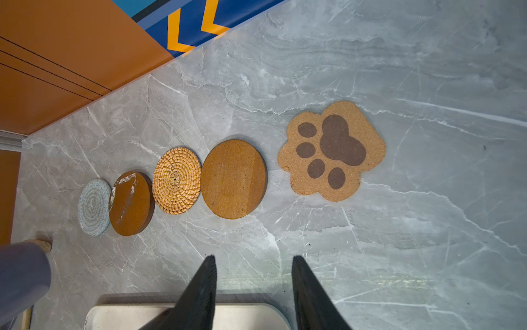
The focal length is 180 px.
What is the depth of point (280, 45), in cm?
29.1
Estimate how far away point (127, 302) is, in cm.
32.4
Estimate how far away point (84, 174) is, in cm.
42.1
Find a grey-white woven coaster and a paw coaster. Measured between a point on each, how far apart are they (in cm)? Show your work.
Grey-white woven coaster: at (94, 211), depth ≈ 37.9 cm
Paw coaster: at (332, 151), depth ≈ 23.5 cm
Difference across the image ≈ 44.4 cm
Depth difference = 37.9 − 23.5 = 14.4 cm
Distance = √(difference across the image² + depth difference²) = √(44.4² + 14.4²) = 46.7 cm
